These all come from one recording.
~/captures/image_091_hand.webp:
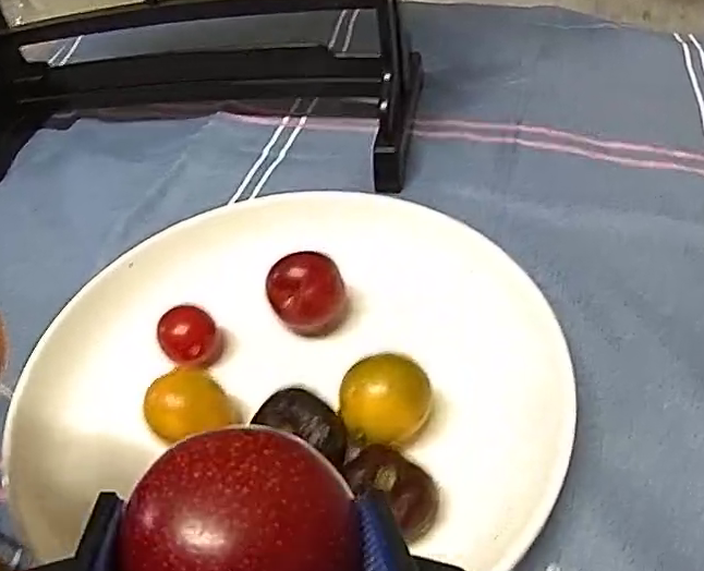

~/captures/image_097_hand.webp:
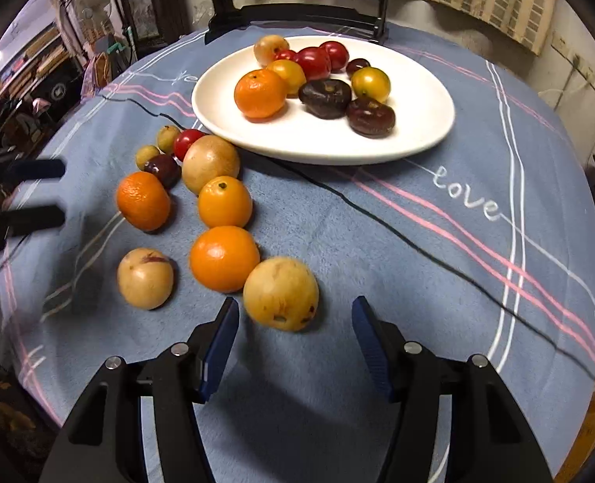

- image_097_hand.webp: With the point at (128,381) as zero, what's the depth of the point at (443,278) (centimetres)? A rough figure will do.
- The distance from the camera to the point at (443,278) exceeds that to the point at (128,381) by 7 cm.
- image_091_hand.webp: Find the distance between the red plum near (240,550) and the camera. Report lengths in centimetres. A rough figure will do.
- The estimated depth of the red plum near (240,550) from the camera is 9 cm.
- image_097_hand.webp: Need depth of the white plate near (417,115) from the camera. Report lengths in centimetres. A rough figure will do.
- The distance from the camera to the white plate near (417,115) is 18 cm.
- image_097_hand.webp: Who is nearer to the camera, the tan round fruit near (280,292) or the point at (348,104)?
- Looking at the tan round fruit near (280,292) and the point at (348,104), what sits nearer the lens is the tan round fruit near (280,292).
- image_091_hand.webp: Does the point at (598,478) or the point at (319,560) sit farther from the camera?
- Out of the point at (598,478) and the point at (319,560), the one further from the camera is the point at (598,478).
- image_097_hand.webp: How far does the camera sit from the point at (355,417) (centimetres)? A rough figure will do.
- The point at (355,417) has a depth from the camera of 10 cm.
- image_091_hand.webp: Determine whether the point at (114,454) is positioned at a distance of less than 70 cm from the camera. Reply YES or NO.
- YES
